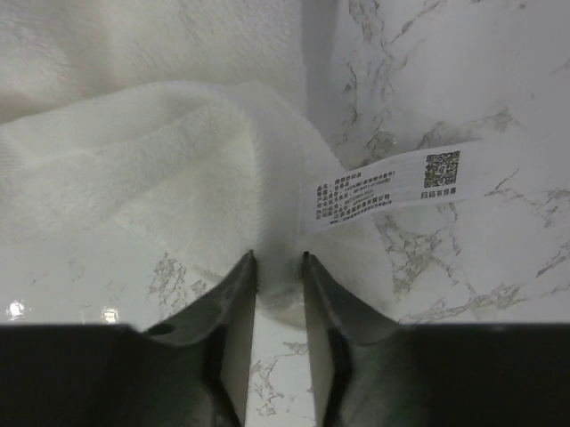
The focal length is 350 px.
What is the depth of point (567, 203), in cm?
14.8
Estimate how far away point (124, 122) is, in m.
0.16
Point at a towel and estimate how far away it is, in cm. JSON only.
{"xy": [155, 122], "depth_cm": 15.8}
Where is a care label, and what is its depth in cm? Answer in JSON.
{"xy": [443, 173], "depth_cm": 15.1}
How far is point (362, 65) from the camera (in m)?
0.14
